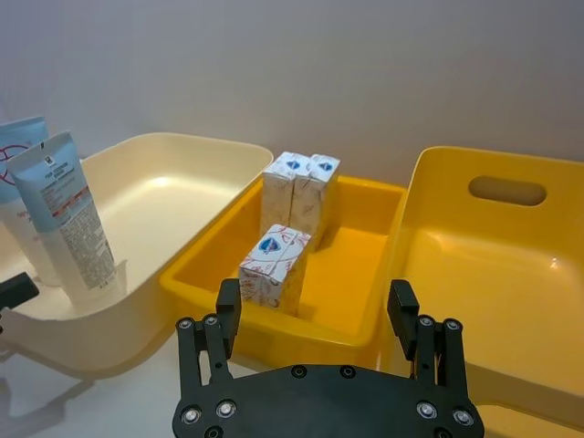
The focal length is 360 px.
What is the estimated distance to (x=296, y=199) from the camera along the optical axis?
1.303ft

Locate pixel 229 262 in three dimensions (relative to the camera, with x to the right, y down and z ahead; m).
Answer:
(-0.070, 0.047, 0.393)

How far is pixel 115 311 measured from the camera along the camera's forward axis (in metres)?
0.270

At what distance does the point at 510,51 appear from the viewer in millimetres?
349

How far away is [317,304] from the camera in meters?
0.369

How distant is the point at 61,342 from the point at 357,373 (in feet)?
0.836

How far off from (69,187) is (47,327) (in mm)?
115

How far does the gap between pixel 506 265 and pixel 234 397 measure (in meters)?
0.407

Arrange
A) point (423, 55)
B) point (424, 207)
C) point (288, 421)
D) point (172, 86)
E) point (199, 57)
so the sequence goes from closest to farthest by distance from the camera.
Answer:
point (288, 421)
point (423, 55)
point (424, 207)
point (199, 57)
point (172, 86)

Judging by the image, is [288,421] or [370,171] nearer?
[288,421]

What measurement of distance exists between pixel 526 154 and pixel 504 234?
0.100m

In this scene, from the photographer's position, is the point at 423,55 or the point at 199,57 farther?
the point at 199,57

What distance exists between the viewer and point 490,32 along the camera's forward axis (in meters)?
0.347

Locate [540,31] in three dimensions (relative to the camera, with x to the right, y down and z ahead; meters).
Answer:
(0.231, -0.176, 0.333)

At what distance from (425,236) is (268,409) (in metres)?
0.395

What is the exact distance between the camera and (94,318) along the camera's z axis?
0.856 ft

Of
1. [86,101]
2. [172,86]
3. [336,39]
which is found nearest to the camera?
[336,39]

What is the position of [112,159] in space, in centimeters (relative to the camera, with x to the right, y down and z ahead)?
(-26.7, -8.8, 52.7)

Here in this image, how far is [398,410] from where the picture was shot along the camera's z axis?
0.356 ft

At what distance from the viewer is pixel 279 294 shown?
25.9 centimetres

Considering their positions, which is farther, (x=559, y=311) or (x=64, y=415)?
(x=559, y=311)

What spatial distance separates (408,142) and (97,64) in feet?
1.603

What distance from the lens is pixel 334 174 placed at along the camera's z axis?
0.402m
